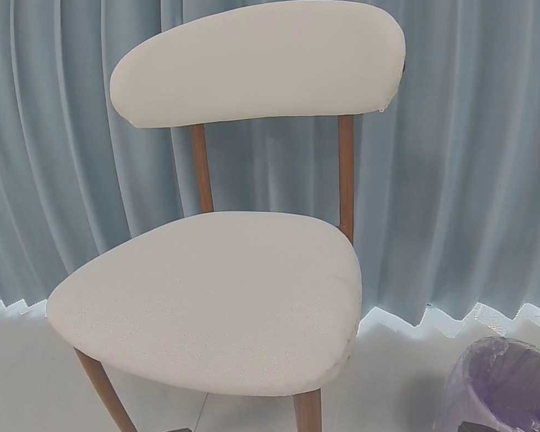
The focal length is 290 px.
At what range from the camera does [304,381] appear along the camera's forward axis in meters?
0.193

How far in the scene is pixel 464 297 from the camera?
0.697 m

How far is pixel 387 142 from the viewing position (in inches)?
26.03

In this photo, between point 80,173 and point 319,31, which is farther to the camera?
point 80,173

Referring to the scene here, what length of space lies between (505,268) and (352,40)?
2.595 feet

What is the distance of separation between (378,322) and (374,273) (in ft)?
0.567

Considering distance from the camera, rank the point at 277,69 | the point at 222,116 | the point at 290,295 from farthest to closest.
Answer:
the point at 222,116
the point at 277,69
the point at 290,295

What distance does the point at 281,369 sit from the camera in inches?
7.91

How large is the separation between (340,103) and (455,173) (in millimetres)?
403

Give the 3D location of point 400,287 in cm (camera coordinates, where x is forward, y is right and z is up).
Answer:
(76.0, 38.3, -19.9)

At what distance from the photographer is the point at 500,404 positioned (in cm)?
38.4

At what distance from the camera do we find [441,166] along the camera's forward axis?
592 mm

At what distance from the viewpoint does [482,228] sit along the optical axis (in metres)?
0.626

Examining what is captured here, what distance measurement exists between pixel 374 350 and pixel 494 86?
0.760 meters

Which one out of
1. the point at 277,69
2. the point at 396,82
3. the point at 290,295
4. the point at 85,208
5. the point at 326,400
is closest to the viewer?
the point at 290,295

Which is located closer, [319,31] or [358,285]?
[358,285]

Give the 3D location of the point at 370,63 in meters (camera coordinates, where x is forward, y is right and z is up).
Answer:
(0.360, 0.125, 0.212)

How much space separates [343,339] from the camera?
22.3 centimetres

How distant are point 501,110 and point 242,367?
2.445 ft

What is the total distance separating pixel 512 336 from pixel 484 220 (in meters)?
0.431

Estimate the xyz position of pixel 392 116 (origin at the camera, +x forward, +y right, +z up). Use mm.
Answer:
(643, 279, 248)

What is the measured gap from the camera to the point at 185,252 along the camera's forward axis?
396mm

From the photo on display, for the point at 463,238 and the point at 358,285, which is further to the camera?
the point at 463,238
